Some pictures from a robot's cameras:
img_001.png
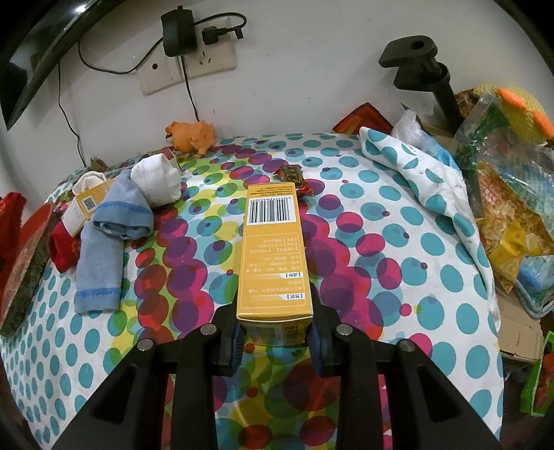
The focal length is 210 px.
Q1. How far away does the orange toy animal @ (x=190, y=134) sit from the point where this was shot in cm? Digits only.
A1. 27.0

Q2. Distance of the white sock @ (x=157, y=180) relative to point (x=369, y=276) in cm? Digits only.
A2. 20.7

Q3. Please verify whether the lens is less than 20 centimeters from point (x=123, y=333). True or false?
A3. True.

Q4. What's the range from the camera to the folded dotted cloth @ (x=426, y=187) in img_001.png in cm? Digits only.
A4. 16.4

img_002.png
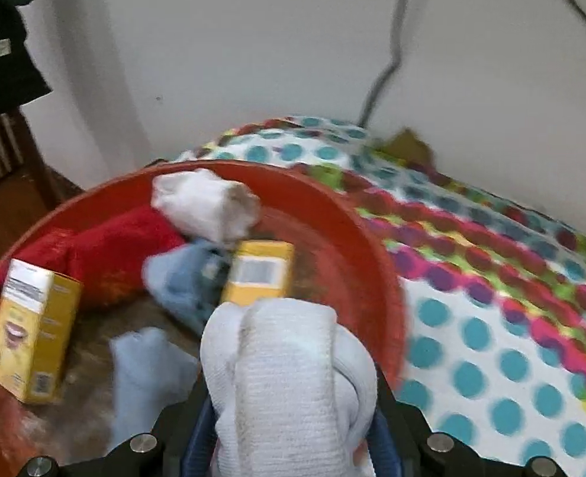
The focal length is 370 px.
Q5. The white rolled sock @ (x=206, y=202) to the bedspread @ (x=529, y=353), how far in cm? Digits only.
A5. 25.3

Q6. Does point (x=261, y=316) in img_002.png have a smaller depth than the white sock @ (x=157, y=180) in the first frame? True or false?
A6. True.

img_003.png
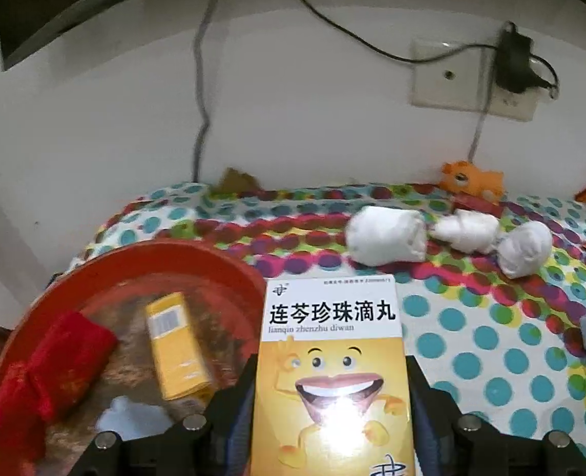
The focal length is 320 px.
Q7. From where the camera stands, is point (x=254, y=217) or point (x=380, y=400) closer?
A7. point (x=380, y=400)

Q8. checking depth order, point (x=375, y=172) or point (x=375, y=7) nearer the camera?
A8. point (x=375, y=7)

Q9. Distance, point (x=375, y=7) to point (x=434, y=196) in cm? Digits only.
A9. 24.7

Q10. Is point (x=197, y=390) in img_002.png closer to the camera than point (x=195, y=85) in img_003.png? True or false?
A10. True.

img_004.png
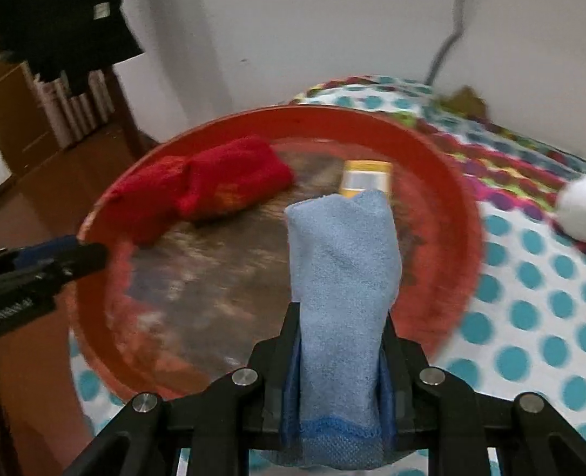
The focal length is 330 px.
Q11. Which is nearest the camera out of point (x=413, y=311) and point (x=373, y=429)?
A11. point (x=373, y=429)

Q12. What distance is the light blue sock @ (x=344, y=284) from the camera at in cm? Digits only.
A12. 10.0

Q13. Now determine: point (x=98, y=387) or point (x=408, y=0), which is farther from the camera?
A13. point (x=408, y=0)

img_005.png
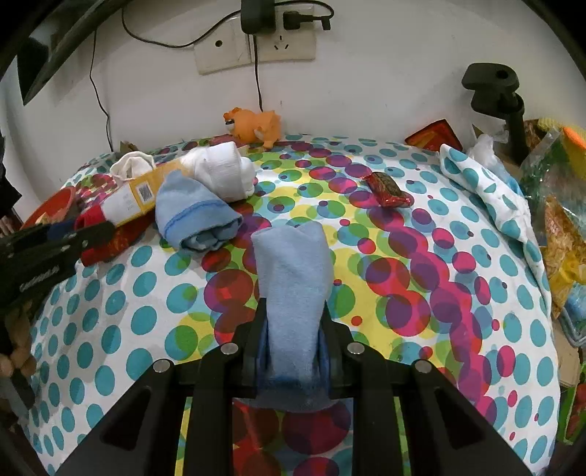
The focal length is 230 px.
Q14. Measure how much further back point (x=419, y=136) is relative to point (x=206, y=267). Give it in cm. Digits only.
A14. 9.3

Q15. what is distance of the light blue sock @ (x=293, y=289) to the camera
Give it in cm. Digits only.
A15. 10.0

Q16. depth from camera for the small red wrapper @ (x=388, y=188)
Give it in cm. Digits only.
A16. 17.3

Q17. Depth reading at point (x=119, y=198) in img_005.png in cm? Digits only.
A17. 14.1

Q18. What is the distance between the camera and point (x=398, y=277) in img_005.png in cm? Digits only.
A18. 14.1

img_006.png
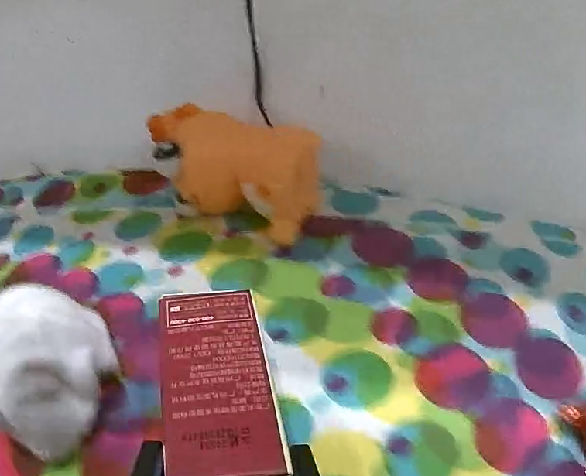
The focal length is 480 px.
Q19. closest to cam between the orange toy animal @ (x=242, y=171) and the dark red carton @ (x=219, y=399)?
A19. dark red carton

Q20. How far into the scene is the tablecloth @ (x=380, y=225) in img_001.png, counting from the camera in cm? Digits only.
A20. 16.9

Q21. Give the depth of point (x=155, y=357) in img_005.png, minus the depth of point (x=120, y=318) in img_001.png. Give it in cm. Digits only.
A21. -2.1

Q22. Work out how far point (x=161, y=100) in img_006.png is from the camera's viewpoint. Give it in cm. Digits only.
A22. 24.2

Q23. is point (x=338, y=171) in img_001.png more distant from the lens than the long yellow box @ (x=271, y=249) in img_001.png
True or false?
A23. True.

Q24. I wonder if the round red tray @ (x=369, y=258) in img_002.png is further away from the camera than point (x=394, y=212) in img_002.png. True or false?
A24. False.

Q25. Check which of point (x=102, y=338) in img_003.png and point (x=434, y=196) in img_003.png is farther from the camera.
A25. point (x=434, y=196) in img_003.png

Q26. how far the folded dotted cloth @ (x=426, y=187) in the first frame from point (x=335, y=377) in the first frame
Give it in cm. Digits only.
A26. 17.9

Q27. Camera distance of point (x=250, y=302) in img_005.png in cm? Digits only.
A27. 13.9

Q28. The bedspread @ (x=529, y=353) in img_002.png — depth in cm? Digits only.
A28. 20.2

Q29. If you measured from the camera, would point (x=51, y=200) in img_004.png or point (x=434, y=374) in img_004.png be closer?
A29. point (x=434, y=374) in img_004.png

